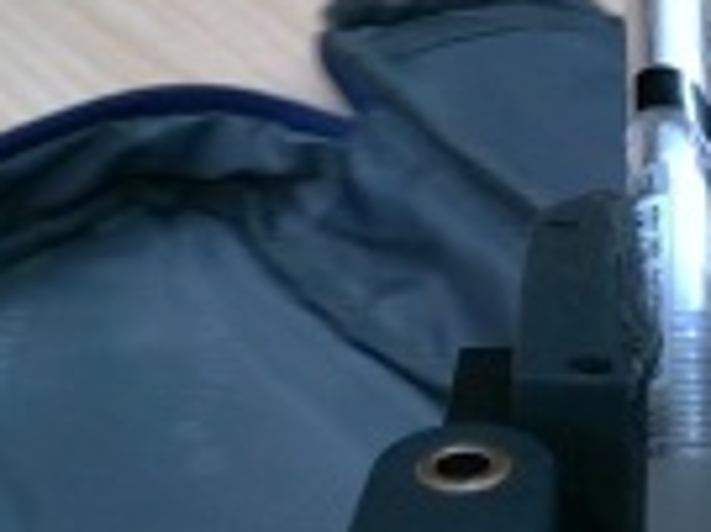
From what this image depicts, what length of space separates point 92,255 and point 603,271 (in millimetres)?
187

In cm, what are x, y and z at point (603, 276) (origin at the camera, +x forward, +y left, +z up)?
(9.0, -2.0, -0.1)

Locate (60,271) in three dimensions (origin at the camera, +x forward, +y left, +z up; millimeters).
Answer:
(258, 60, -1)

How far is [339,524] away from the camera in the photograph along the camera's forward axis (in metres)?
0.220

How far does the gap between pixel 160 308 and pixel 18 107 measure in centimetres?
8.3

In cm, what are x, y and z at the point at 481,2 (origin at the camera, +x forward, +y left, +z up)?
(29.7, -3.4, 6.8)

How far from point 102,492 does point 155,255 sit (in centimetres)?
5.7

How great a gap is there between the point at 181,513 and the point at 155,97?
0.085 metres

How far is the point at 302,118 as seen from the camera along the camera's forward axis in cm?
25.8

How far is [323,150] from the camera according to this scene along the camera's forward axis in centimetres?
26.0

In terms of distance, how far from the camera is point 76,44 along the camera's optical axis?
32.1cm

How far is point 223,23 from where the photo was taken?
32.5 centimetres

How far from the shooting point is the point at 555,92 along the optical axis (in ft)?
0.893

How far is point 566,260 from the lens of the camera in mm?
93

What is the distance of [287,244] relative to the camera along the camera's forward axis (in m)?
0.263

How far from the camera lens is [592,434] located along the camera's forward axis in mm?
76
